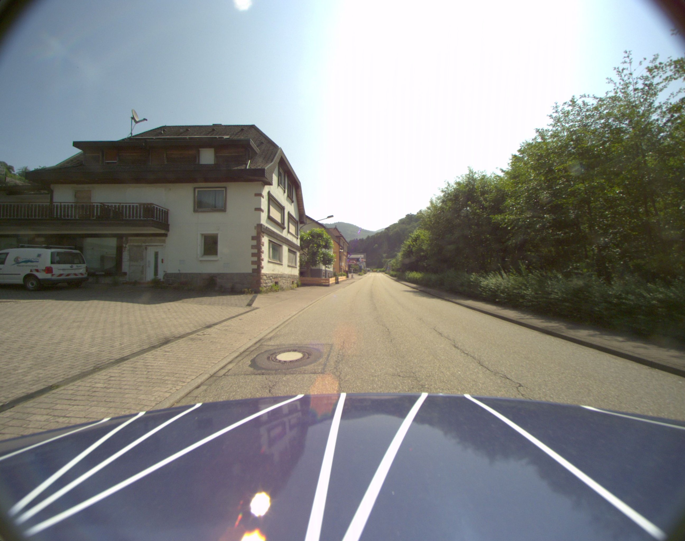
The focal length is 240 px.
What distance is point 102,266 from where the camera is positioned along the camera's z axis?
1388 cm

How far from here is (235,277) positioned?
1361cm

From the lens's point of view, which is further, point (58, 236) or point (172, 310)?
point (58, 236)

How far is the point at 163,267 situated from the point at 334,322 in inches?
461

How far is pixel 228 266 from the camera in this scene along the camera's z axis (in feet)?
44.9

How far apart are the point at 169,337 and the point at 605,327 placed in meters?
10.9

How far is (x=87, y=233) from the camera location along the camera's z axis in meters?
13.8

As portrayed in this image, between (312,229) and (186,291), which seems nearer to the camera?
(186,291)

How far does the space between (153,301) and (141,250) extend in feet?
19.6

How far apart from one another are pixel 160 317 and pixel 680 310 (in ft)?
41.7

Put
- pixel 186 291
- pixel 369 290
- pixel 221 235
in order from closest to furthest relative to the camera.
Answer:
pixel 186 291, pixel 221 235, pixel 369 290

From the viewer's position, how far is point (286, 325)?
307 inches

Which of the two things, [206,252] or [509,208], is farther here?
[206,252]

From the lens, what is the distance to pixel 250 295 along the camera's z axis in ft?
43.5

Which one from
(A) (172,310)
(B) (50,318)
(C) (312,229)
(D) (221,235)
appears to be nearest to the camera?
(B) (50,318)

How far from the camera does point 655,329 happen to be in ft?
16.7

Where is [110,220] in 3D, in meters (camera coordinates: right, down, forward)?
(-12.24, -2.75, 12.61)

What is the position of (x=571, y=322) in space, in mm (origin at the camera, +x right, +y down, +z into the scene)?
(6730, 1463, 7105)

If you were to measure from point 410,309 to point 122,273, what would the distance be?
53.0 feet

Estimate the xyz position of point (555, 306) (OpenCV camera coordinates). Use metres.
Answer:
(6.65, 1.04, 7.57)

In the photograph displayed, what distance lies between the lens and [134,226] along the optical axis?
1260 centimetres

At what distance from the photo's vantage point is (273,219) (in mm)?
15961

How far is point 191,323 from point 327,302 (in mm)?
7226
